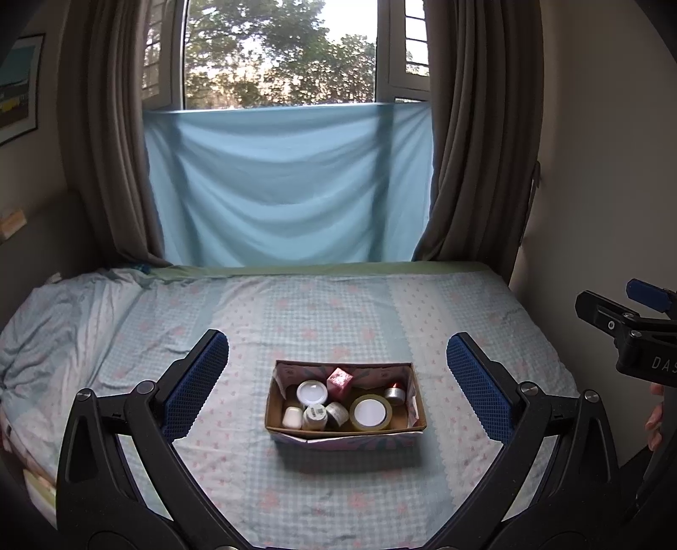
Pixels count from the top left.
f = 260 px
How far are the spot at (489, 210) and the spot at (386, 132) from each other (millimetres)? It's about 539 millimetres.
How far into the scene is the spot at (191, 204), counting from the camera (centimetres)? Somewhere near 106.6 centimetres.
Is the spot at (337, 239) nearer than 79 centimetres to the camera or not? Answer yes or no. no
